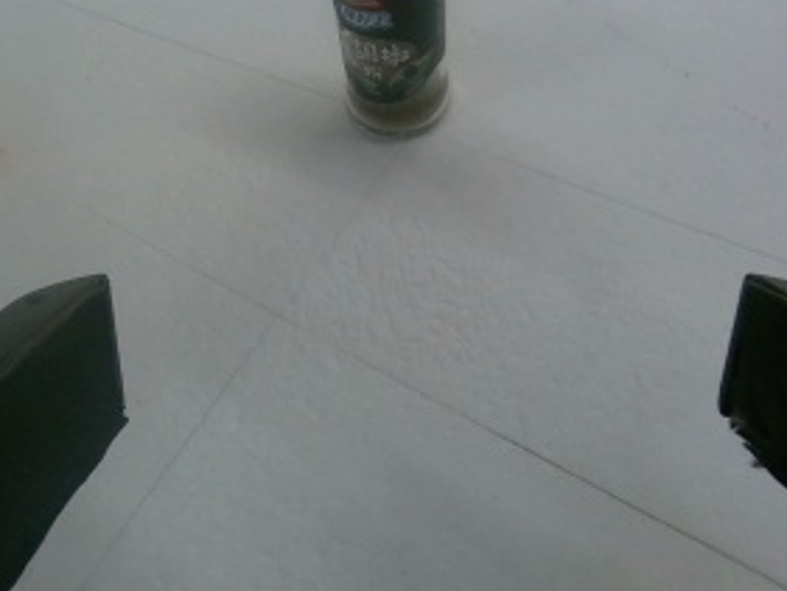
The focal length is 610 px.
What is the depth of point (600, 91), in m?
0.24
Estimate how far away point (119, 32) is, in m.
0.29
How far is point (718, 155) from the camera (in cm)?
21.7
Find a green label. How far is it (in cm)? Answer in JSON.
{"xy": [390, 15], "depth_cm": 18.9}
